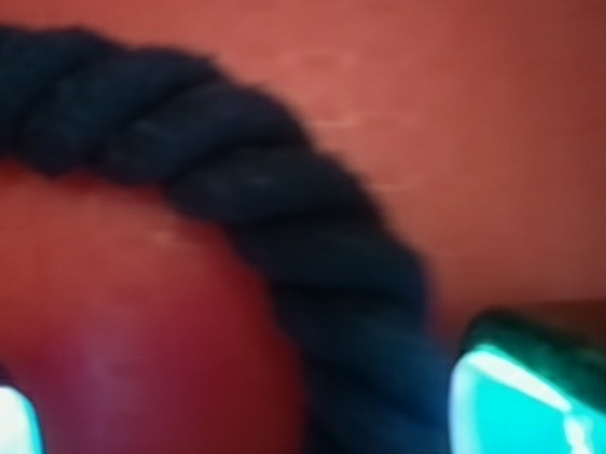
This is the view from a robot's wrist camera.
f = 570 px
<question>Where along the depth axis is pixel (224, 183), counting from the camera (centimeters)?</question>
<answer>6.1</answer>
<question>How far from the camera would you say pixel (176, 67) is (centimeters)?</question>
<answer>6.2</answer>
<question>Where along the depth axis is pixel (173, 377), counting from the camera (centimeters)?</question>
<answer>7.4</answer>
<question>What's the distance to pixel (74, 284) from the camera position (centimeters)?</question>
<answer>7.2</answer>
